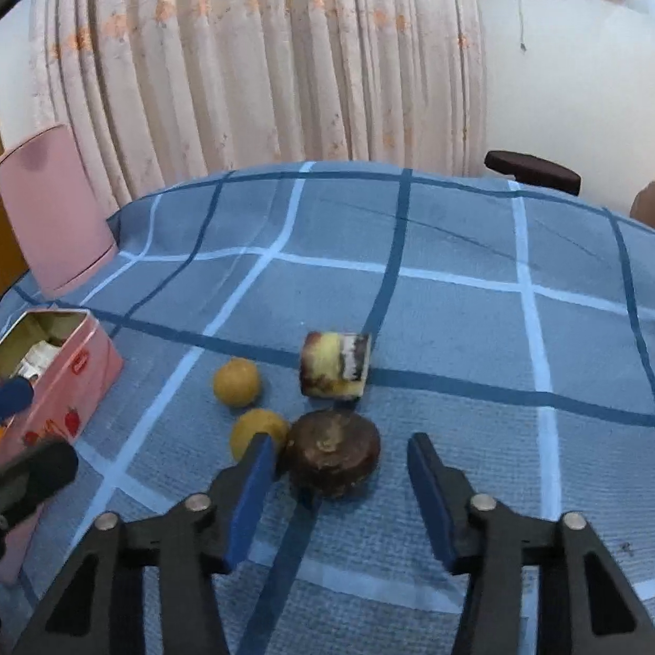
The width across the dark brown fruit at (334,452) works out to 39 mm.
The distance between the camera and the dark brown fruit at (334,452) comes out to 118 mm.
